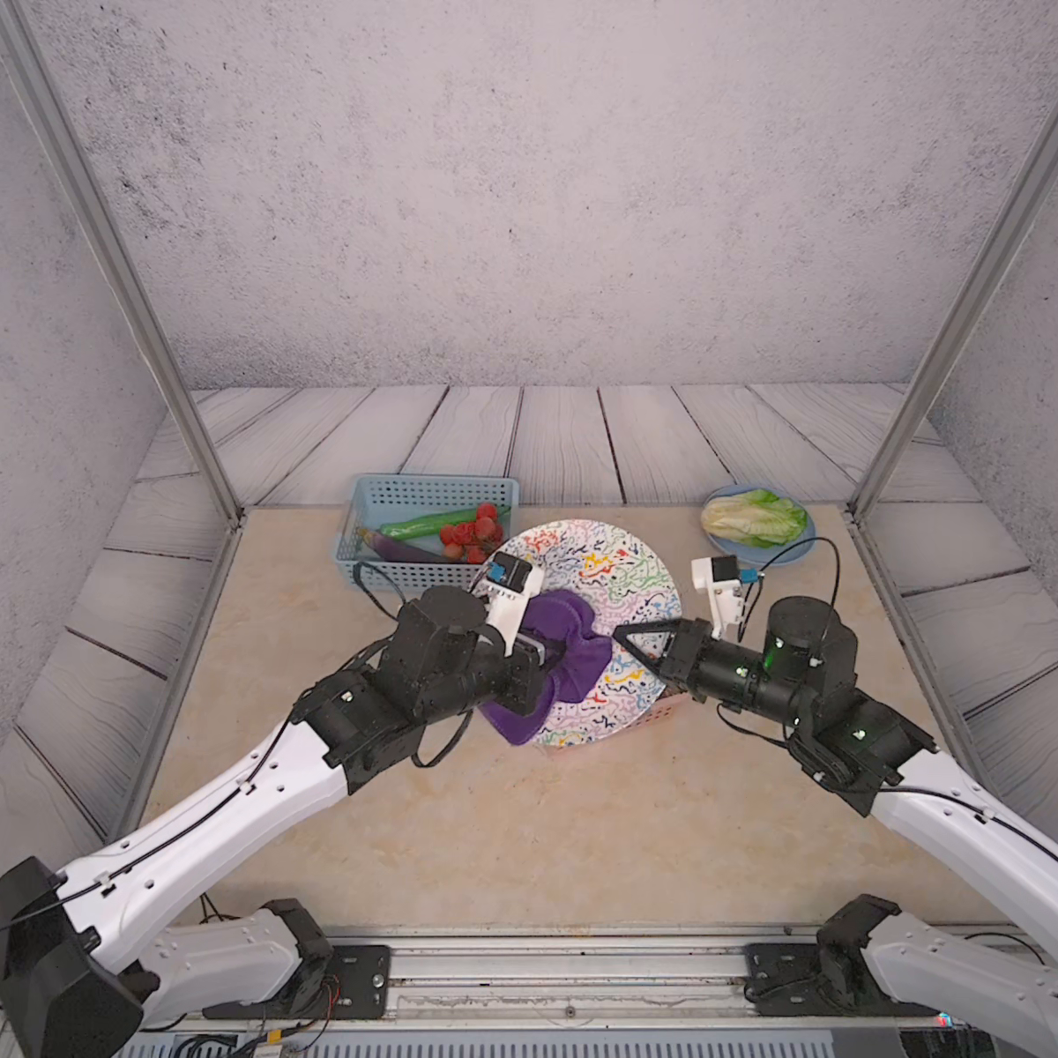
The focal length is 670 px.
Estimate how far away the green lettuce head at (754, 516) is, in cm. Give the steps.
True span ≈ 17.7 cm
Edges: (703, 504), (804, 529)
Span in the image = √((804 - 703)² + (529 - 504)²) = 104 px
Depth = focal length × true span / span in the image = 670 × 17.7 / 104 = 114.0 cm
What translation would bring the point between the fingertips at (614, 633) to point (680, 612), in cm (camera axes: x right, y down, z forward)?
6.6, -2.4, -1.6
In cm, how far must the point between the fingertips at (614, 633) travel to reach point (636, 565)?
8.1
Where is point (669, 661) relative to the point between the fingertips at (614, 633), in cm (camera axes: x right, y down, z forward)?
3.9, 1.7, -8.2
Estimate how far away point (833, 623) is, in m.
0.550
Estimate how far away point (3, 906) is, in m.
0.403
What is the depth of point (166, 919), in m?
0.427
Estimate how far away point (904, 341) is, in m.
1.020
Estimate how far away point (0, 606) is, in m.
0.709
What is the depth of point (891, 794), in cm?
50.9
